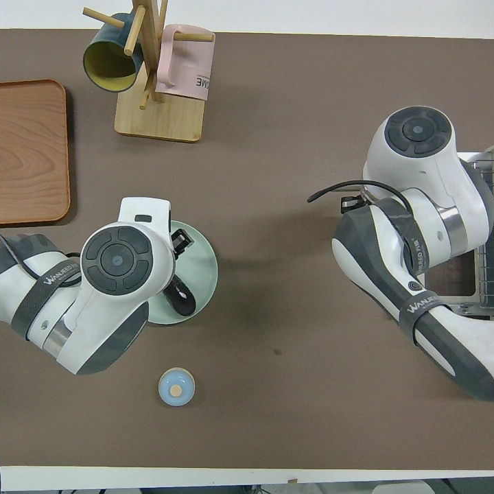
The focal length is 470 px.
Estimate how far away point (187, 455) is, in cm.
81.9
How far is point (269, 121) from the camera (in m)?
0.877
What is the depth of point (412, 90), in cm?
88.2
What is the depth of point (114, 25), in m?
0.653
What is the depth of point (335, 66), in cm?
88.4
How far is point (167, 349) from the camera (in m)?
0.841
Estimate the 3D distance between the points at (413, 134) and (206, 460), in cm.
62.3
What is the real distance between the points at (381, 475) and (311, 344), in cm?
25.3
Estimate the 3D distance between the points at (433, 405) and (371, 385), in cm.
11.5
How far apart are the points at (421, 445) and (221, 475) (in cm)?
35.6
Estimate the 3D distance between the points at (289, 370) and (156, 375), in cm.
23.9
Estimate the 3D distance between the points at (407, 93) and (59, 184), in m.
0.673
